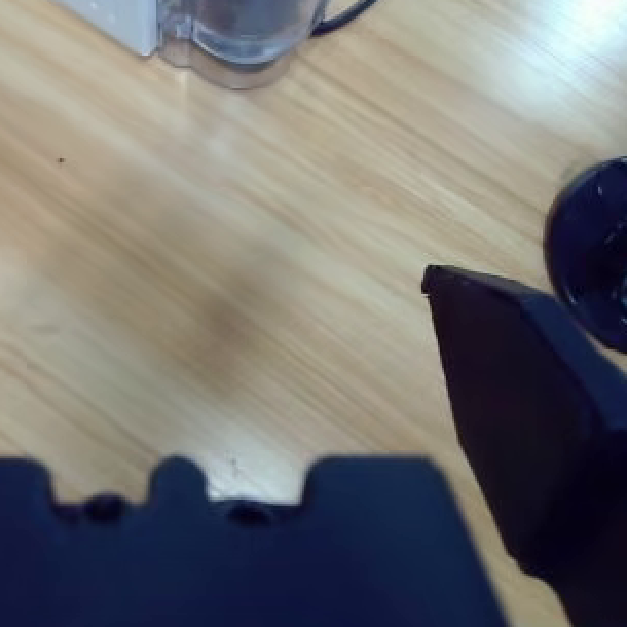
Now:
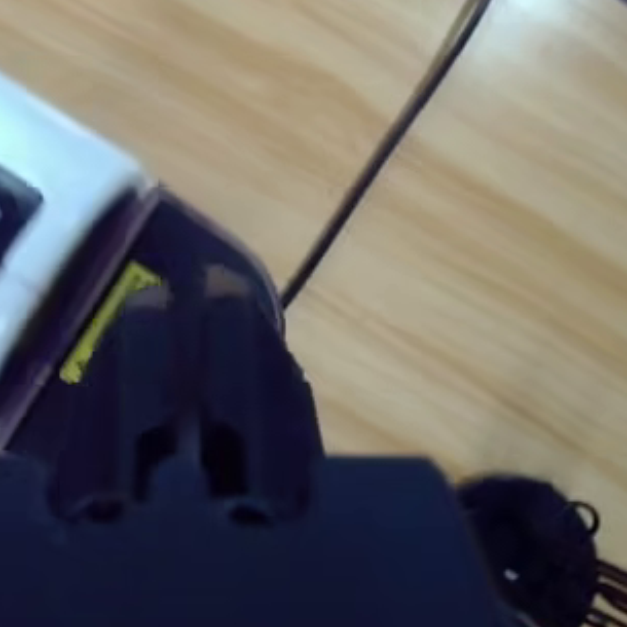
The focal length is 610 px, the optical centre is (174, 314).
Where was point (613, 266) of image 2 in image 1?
out of view
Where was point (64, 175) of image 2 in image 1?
out of view
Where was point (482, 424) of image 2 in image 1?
[616, 110]
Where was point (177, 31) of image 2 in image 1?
out of view
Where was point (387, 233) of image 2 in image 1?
out of view
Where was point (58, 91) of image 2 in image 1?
out of view
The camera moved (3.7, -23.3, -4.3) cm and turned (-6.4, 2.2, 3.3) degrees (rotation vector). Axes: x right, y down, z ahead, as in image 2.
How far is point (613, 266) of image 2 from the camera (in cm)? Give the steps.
In image 1: out of view, so can't triangulate
Depth by eye ≈ 38.6 cm
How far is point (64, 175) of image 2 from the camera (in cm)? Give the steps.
In image 1: out of view, so can't triangulate
Depth by eye ≈ 15.6 cm
